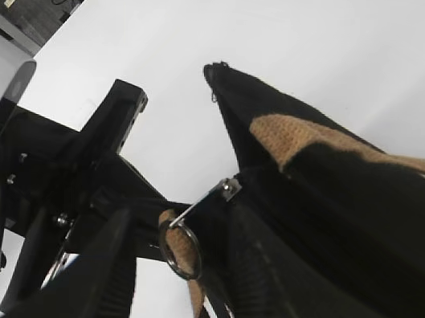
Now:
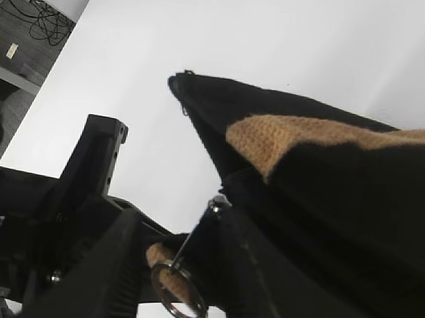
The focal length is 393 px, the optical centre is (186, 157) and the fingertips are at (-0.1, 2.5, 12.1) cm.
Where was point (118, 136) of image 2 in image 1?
[139, 105]
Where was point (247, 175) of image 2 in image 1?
[260, 171]
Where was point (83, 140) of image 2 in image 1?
[107, 101]
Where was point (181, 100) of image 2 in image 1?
[213, 88]
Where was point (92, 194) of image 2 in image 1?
[108, 153]
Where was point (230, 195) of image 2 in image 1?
[242, 182]
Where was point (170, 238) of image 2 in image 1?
[170, 205]
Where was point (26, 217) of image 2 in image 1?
[47, 159]
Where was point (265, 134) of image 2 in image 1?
[286, 130]
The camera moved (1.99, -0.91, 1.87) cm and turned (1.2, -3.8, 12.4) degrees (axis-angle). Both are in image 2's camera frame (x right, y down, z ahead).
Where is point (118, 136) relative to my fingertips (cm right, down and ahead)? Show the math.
Match in image 1: (139, 105)
Lens distortion: small
Without the rotation = (139, 105) rotated by (-1.2, 3.8, -12.4) degrees = (156, 122)
Disparity in x = 156 − 118 = 38 px
Pixels from centre = 156 − 186 = -30 px
Depth = (focal length × move right − pixels from centre × move ahead) ÷ disparity = (393 × 1.99 − (-30) × 1.87) ÷ 38 = (782.07 − (-56.1)) ÷ 38 = 838.17 ÷ 38 = 22.1 cm
Right of the camera = (x − centre x) × depth ÷ focal length = (118 − 186) × 22.1 ÷ 393 = -3.8 cm
Down from the camera = (y − centre y) × depth ÷ focal length = (136 − 157) × 22.1 ÷ 393 = -1.2 cm
From the fingertips = (right, down, depth) − fingertips = (-3.8, -1.2, 22.1) − (-0.1, 2.5, 12.1) = (-3.7, -3.7, 10.0) cm
If I closed now, would that point be between the fingertips? no
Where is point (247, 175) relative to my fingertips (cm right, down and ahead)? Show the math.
Match in image 1: (260, 171)
Lens distortion: small
Without the rotation = (260, 171) rotated by (-1.2, 3.8, -12.4) degrees = (289, 160)
Disparity in x = 289 − 247 = 42 px
Pixels from centre = 289 − 186 = 103 px
Depth = (focal length × move right − pixels from centre × move ahead) ÷ disparity = (393 × 1.99 − 103 × 1.87) ÷ 42 = (782.07 − 192.61) ÷ 42 = 589.46 ÷ 42 = 14.0 cm
Right of the camera = (x − centre x) × depth ÷ focal length = (247 − 186) × 14.0 ÷ 393 = 2.2 cm
Down from the camera = (y − centre y) × depth ÷ focal length = (175 − 157) × 14.0 ÷ 393 = 0.6 cm
From the fingertips = (right, down, depth) − fingertips = (2.2, 0.6, 14.0) − (-0.1, 2.5, 12.1) = (2.3, -1.9, 1.9) cm
If I closed now, would that point be between the fingertips? no
